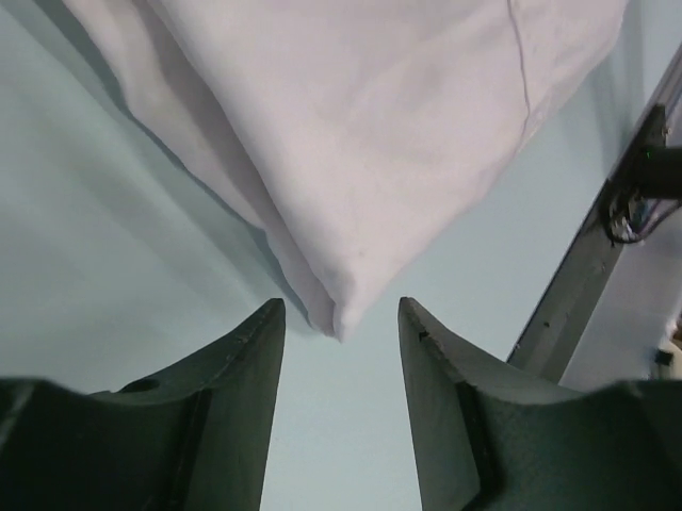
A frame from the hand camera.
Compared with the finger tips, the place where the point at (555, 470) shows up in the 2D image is lower.
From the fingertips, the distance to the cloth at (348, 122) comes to 67 mm.
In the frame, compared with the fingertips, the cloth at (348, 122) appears higher.
